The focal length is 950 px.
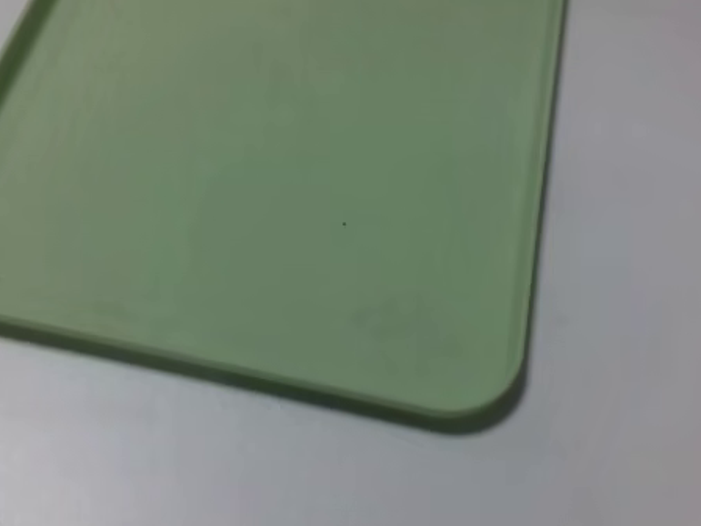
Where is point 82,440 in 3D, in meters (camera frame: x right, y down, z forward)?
(-0.102, 0.067, 0.360)

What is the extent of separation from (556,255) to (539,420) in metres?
0.082

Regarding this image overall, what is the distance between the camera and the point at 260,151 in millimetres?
443

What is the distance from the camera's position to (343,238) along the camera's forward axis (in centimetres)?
42.0

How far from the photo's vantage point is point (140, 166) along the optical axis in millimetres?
432

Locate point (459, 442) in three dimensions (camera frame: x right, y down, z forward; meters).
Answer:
(0.043, 0.071, 0.375)

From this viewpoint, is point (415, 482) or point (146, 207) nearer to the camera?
point (415, 482)

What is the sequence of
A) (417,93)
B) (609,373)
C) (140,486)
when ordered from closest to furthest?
(140,486) < (609,373) < (417,93)

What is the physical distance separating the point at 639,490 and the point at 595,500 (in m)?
0.018

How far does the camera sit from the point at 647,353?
1.332 ft

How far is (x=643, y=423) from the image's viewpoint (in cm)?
38.8

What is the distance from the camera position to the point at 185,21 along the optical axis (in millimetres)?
483

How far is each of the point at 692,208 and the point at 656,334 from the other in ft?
0.247

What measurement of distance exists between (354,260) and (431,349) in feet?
0.174

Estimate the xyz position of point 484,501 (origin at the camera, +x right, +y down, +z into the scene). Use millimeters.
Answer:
(51, 91, 363)

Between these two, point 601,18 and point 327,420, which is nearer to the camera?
point 327,420

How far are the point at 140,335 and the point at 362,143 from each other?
0.142m

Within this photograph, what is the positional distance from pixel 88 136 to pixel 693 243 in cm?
28.3

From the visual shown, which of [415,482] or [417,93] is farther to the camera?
[417,93]

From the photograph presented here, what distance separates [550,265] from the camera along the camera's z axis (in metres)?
0.426

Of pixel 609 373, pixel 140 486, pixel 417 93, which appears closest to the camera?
pixel 140 486

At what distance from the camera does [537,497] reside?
366 millimetres

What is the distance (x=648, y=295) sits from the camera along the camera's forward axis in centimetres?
42.3
